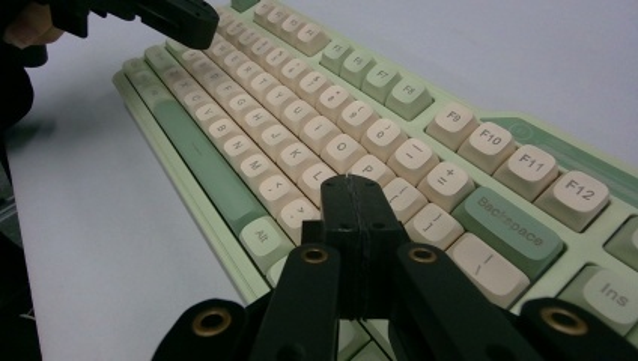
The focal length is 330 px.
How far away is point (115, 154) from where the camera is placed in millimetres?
232

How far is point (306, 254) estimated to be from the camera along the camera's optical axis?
0.069 meters

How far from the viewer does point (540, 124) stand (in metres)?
0.151

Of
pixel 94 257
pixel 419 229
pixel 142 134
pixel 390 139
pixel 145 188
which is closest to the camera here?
pixel 419 229

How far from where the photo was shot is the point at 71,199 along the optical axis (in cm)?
21.4

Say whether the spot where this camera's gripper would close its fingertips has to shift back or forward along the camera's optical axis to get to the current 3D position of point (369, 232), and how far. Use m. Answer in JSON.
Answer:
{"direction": "back", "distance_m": 0.040}

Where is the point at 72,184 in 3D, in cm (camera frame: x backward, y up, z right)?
(-22.2, -0.3, -16.8)

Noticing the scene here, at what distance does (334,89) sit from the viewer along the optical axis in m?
0.180

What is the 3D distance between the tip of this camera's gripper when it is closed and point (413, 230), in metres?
0.037

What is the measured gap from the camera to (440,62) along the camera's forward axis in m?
0.232

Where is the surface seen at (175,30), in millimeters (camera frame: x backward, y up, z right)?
(-185, 85, -81)

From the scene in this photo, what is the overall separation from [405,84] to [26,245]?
0.792ft

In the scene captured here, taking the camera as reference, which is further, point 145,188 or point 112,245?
point 145,188

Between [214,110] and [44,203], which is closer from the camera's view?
[214,110]

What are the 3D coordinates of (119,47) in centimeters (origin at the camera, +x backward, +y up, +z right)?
(-32.5, 13.3, -19.9)

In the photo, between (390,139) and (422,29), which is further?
(422,29)

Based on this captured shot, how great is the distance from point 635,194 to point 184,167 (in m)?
0.203

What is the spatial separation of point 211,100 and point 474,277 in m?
0.174

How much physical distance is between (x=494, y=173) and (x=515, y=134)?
0.025 meters

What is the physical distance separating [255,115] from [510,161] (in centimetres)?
13.0

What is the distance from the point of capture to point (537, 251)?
0.114m

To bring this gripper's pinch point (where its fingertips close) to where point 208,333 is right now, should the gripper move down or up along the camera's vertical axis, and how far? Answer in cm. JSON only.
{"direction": "down", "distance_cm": 1.8}

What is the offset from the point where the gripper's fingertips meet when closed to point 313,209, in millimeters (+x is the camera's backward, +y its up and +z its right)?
(-33, -7, -11)

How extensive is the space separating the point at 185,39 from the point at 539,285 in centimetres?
20.9

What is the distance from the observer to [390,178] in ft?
0.479

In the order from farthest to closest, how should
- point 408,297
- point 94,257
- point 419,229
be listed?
point 94,257 → point 419,229 → point 408,297

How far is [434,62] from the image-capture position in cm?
23.3
